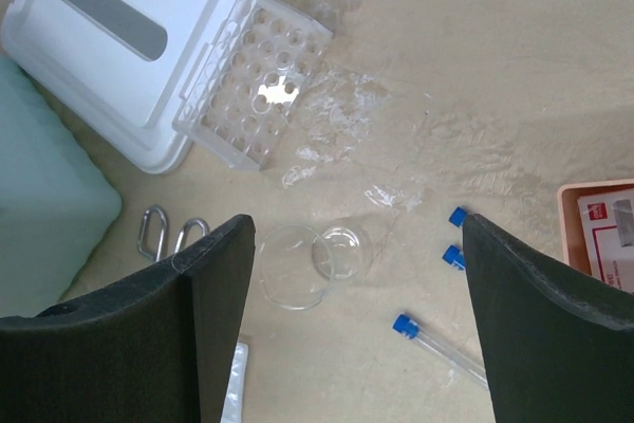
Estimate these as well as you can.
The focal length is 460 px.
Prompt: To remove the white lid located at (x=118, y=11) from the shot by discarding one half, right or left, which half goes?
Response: left

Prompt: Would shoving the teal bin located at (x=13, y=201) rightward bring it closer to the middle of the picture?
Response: yes

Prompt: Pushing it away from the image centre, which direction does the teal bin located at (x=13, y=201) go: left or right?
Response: left

